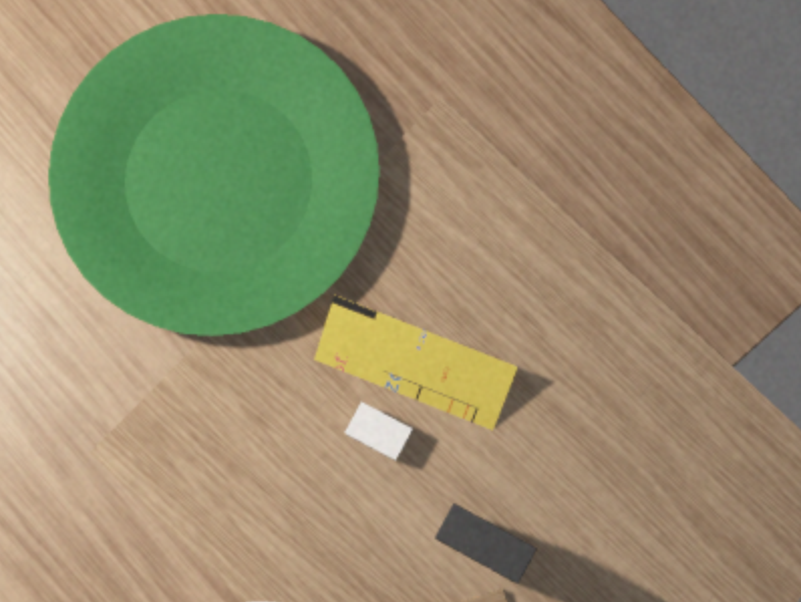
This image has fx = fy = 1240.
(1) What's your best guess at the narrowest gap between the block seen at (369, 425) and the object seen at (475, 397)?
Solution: 2 cm
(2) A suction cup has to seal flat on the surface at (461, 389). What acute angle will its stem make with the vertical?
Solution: 28°
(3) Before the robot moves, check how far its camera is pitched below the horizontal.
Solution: 78°
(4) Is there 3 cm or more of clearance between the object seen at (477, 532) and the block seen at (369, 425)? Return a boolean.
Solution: True
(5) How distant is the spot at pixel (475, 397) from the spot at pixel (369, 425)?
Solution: 9 cm
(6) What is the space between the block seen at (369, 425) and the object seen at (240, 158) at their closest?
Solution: 9 cm
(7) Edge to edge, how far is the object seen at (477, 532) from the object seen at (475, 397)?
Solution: 7 cm
